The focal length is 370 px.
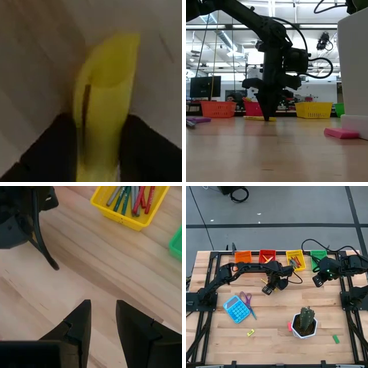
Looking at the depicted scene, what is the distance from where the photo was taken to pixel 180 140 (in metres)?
0.117

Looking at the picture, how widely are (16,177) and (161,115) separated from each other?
0.056 metres

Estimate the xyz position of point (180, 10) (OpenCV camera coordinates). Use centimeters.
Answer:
(2.4, -2.2, 10.0)

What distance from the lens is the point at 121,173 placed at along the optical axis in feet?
0.326

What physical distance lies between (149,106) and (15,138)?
40 millimetres

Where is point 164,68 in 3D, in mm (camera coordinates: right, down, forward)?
(20, -6, 106)

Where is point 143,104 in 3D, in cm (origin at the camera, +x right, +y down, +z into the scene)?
(1.5, 0.4, 11.0)

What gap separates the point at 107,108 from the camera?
0.324 feet

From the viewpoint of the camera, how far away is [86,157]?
10.4cm

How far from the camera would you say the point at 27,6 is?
0.304 feet

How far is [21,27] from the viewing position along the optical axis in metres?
0.094

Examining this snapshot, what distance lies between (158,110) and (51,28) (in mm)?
40

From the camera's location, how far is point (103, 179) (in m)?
0.107

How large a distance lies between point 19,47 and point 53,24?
1.1 centimetres

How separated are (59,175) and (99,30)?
0.143ft

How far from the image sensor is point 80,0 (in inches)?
3.72

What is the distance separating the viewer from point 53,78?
0.102 m
